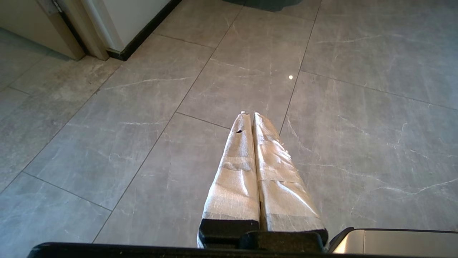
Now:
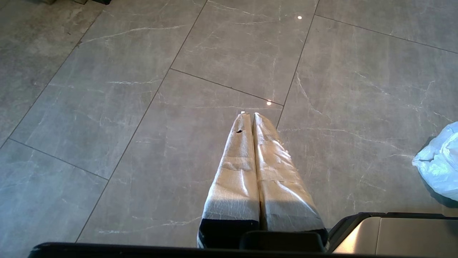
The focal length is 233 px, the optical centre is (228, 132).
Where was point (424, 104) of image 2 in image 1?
[401, 143]
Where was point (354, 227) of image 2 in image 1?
[342, 238]
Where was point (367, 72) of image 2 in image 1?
[348, 115]
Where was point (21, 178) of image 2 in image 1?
[27, 209]
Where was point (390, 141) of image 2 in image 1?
[375, 175]
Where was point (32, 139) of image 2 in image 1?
[44, 172]
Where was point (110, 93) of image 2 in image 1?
[120, 132]
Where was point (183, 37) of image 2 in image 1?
[188, 86]
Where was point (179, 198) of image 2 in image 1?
[179, 228]
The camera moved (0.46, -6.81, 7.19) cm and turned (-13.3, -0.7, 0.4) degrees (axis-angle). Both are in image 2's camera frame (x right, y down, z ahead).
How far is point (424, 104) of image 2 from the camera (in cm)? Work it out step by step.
Same point in image 1: (401, 143)
Lens distortion: small
With the camera's turn undone = (401, 143) rotated by (13.3, 0.7, -0.4) degrees = (408, 87)
Shift in y = 87 − 104 = -17 px
Pixels from centre = 87 − 132 = -45 px
Depth = (focal length × move down − pixels from centre × move ahead) ÷ shift = (233 × (-6.81) − (-45) × 7.19) ÷ (-17) = (-1586.73 − (-323.55)) ÷ (-17) = -1263.18 ÷ (-17) = 74.3 cm
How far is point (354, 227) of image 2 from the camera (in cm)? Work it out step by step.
Same point in image 1: (342, 238)
Lens distortion: small
With the camera's turn undone = (342, 238) rotated by (13.3, 0.7, -0.4) degrees = (338, 178)
Shift in y = 178 − 227 = -49 px
Pixels from centre = 178 − 132 = 46 px
Depth = (focal length × move down − pixels from centre × move ahead) ÷ shift = (233 × (-6.81) − 46 × 7.19) ÷ (-49) = (-1586.73 − 330.74) ÷ (-49) = -1917.47 ÷ (-49) = 39.1 cm
